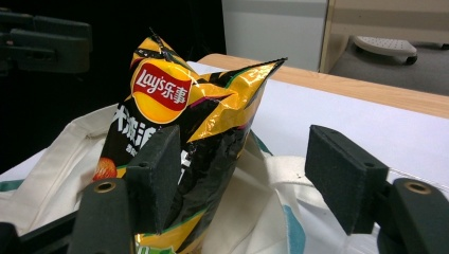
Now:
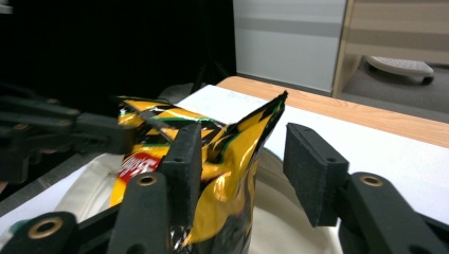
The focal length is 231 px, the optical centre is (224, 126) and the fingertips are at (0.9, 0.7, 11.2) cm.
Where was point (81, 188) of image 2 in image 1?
[60, 148]
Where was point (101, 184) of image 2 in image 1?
[79, 146]
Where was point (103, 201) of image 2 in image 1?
[80, 161]
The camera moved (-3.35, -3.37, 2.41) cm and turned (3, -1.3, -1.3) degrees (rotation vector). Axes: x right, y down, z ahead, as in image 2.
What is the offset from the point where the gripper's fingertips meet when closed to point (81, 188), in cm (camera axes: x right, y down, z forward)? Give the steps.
In image 1: (60, 148)
Lens distortion: small
With the camera's turn undone = (60, 148) rotated by (-3, 1.3, 1.3) degrees = (66, 156)
Parallax in y = 156 - 188 = -32 px
Pixels from centre = 156 - 126 = 30 px
Depth = (focal length * move down - pixels from centre * move ahead) / parallax = (231 * (-3.37) - 30 * 2.41) / (-32) = (-778.47 - 72.3) / (-32) = -850.77 / (-32) = 26.6 cm
Right of the camera = (x - centre x) * depth / focal length = (81 - 224) * 26.6 / 231 = -16.5 cm
Down from the camera = (y - centre y) * depth / focal length = (188 - 126) * 26.6 / 231 = 7.1 cm
Offset = (right, down, depth) - fingertips = (-16.5, 7.1, 26.6) - (0.9, 0.7, 11.2) = (-17.4, 6.4, 15.4) cm
Between the fingers? no
